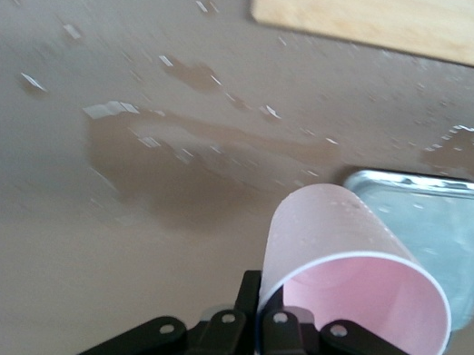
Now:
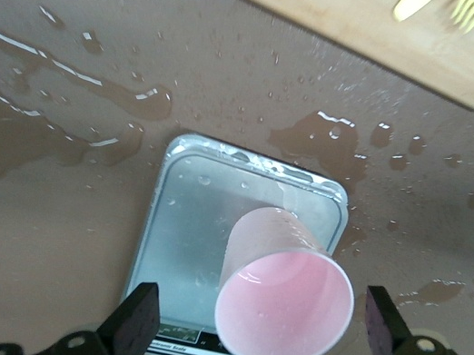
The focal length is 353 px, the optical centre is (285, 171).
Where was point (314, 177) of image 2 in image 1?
[469, 185]
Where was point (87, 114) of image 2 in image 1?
[271, 171]
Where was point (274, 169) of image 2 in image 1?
[436, 185]
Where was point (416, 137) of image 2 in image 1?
out of view
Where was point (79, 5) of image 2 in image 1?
[258, 88]
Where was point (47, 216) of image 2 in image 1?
[248, 257]
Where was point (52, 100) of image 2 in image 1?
[244, 166]
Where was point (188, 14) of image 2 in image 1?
[344, 72]
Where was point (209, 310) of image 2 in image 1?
hidden
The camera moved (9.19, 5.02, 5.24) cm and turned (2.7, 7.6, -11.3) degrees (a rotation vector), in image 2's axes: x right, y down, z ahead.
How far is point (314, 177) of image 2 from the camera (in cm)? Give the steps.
Match in image 1: (469, 185)
Lens distortion: small
Corrected for the turn = (469, 185) rotated by (-2.7, -7.6, 11.3) degrees = (407, 230)
Shift in x = 407 − 314 = 93 px
Pixels from centre = 407 − 285 = 122 px
Depth = (focal length × move right − pixels from centre × move ahead) / shift = (353 × 9.19 − 122 × 5.24) / 93 = (3244.07 − 639.28) / 93 = 2604.79 / 93 = 28.0 cm
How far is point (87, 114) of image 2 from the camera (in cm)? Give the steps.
Match in image 1: (271, 171)
Lens distortion: small
Corrected for the turn = (271, 171) rotated by (-2.7, -7.6, 11.3) degrees = (222, 180)
Shift in x = 222 − 87 = 135 px
Pixels from centre = 222 − 285 = -63 px
Depth = (focal length × move right − pixels from centre × move ahead) / shift = (353 × 9.19 − (-63) × 5.24) / 135 = (3244.07 − (-330.12)) / 135 = 3574.19 / 135 = 26.5 cm
